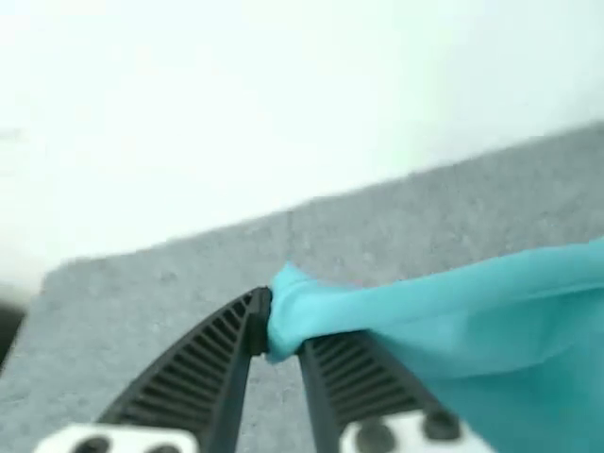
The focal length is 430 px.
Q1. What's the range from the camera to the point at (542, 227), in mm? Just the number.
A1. 325

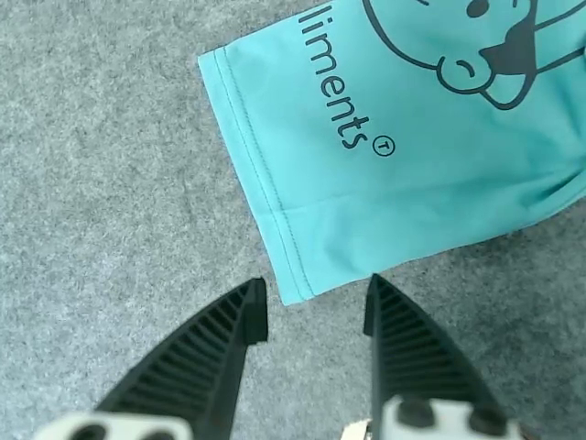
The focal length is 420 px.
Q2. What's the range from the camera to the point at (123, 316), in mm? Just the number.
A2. 247

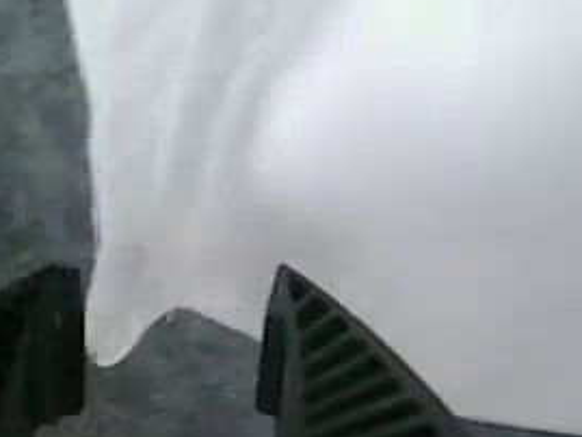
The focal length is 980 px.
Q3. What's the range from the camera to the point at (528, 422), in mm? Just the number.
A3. 195

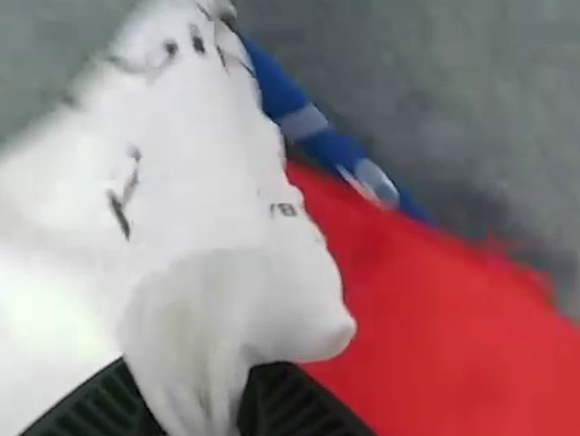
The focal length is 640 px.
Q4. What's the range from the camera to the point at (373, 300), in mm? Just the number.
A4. 210

